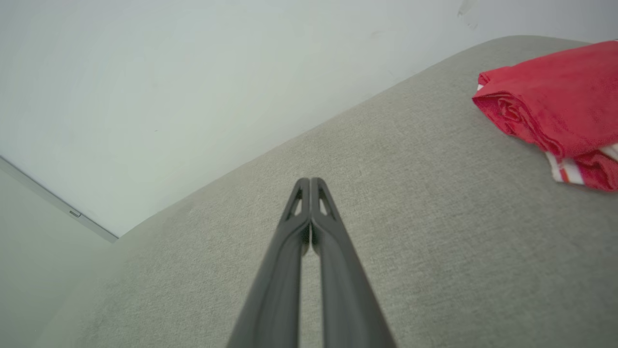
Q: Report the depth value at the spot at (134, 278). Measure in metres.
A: Its depth is about 0.383 metres.
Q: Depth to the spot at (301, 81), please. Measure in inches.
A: 24.3 inches or so.
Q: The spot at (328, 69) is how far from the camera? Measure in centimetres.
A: I'd say 59.9 centimetres.
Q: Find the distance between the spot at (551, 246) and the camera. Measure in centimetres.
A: It's about 14.4 centimetres away.
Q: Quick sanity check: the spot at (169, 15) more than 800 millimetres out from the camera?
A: No.
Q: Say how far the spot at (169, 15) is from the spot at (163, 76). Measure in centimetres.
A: About 15.1 centimetres apart.
